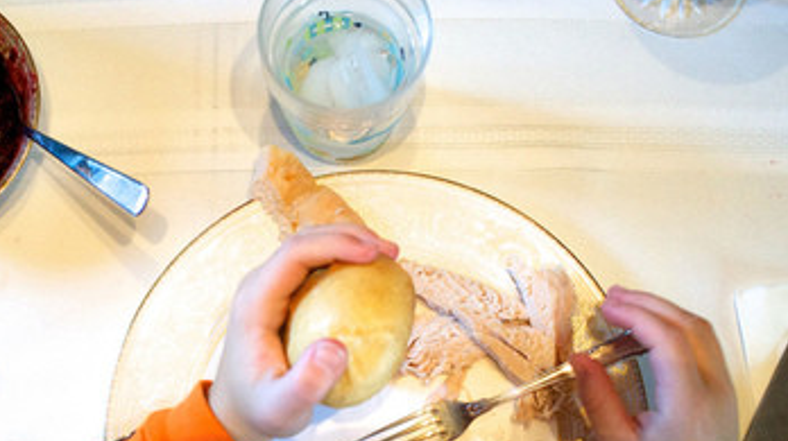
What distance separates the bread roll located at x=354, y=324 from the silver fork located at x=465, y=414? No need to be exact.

Roughly 107 mm.

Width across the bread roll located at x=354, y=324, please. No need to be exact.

About 63 mm.

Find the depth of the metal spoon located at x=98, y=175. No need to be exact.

It's about 498 mm away.

